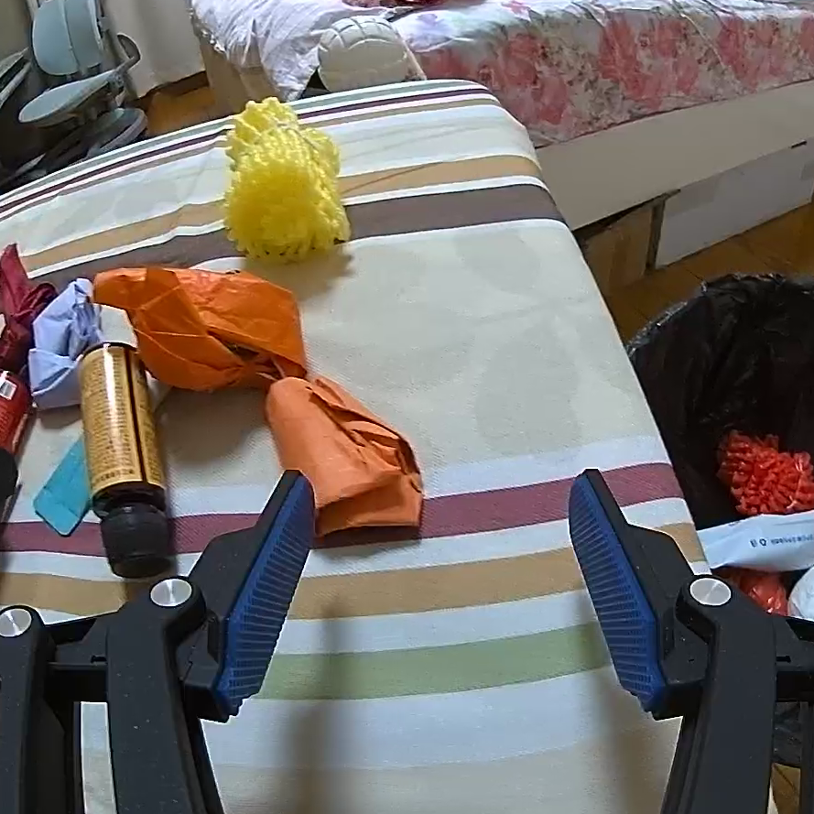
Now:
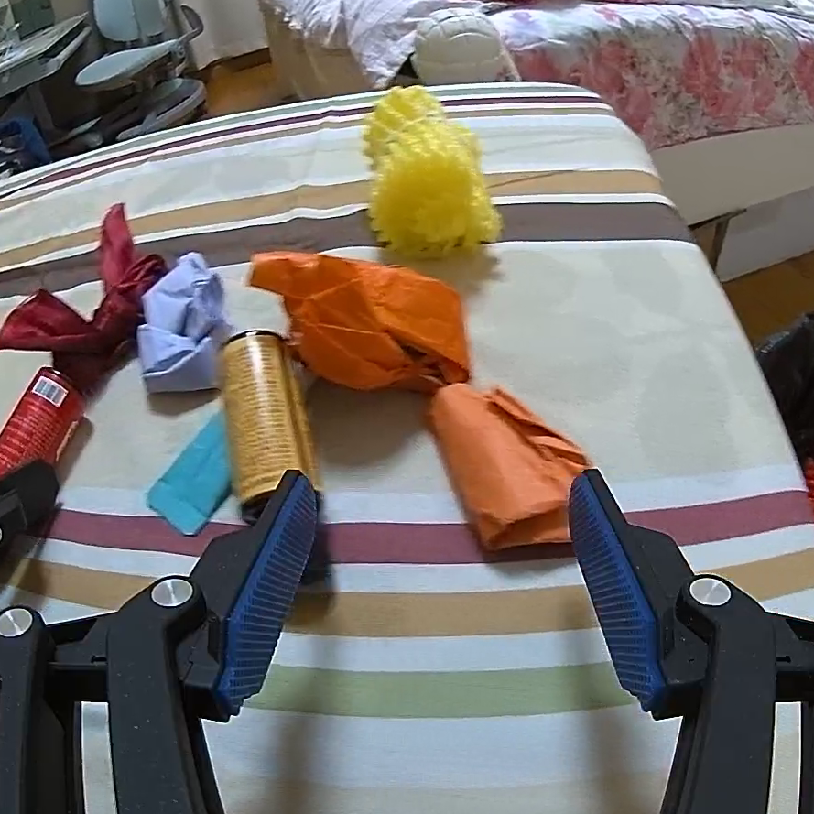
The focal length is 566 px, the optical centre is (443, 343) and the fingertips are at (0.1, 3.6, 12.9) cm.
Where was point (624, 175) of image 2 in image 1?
[494, 161]
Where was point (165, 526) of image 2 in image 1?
[47, 529]
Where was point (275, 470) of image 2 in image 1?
[115, 466]
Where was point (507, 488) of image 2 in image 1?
[320, 474]
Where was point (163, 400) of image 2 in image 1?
[50, 416]
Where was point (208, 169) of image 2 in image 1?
[110, 198]
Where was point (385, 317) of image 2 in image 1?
[210, 320]
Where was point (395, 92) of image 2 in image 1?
[252, 106]
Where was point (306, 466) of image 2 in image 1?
[142, 464]
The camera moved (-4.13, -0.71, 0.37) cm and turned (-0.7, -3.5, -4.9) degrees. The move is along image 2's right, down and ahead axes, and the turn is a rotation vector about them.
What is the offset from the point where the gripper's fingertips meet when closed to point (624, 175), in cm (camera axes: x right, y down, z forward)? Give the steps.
In image 1: (494, 161)
Lens distortion: too large to triangulate
Depth by eye: about 26.7 cm
Right of the camera: about 9.1 cm
Down from the camera: about -8.5 cm
From the fingertips = (right, down, depth) - fingertips = (9.1, -8.5, 26.7) - (0.1, 3.6, 12.9) = (9.0, -12.1, 13.8) cm
Between the fingers? no
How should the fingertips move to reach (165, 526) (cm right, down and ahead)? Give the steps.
In image 1: (47, 529)
Lens distortion: too large to triangulate
Depth by eye: about 14.7 cm
Right of the camera: about -8.3 cm
Down from the camera: about 5.4 cm
From the fingertips = (right, down, depth) - fingertips = (-8.3, 5.4, 14.7) - (0.1, 3.6, 12.9) = (-8.4, 1.8, 1.8) cm
Between the fingers? no
